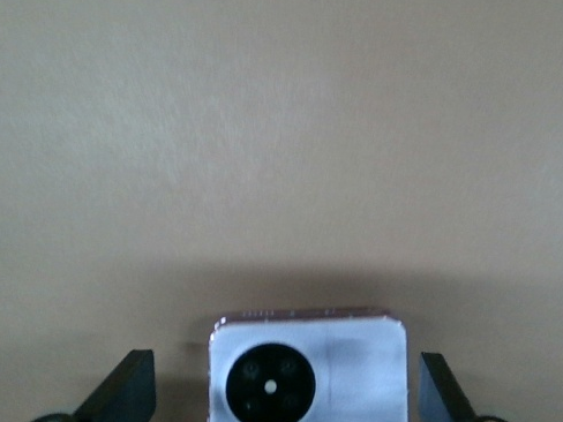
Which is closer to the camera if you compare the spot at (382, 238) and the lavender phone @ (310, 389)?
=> lavender phone @ (310, 389)
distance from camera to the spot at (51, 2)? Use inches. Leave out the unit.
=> 6.9
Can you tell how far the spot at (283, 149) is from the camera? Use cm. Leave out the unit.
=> 17.8
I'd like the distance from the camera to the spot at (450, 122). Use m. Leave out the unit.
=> 0.179
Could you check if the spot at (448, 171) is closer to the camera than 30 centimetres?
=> Yes.
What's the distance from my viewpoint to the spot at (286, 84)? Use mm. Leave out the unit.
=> 178
